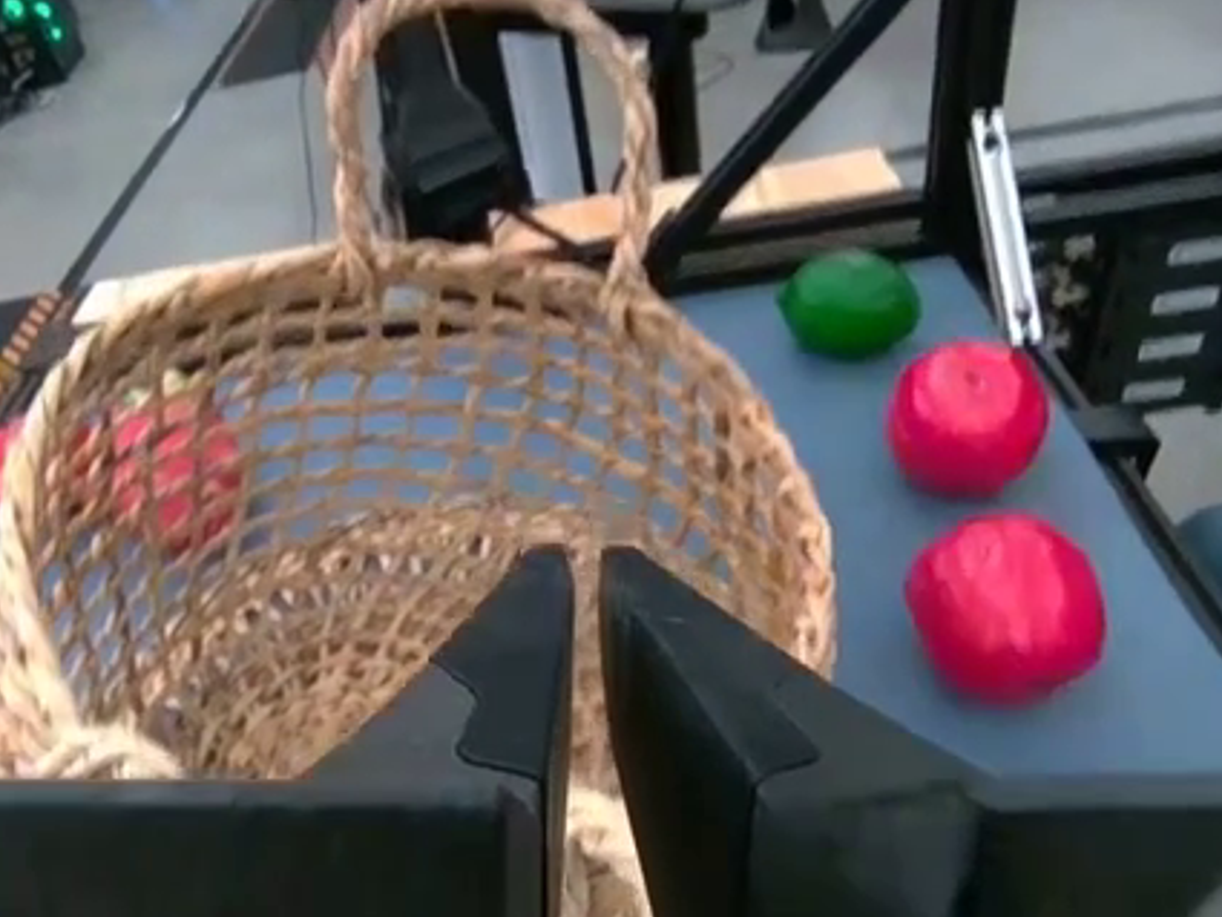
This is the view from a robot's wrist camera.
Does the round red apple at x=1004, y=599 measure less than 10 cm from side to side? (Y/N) Y.
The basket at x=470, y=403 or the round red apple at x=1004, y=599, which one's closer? round red apple
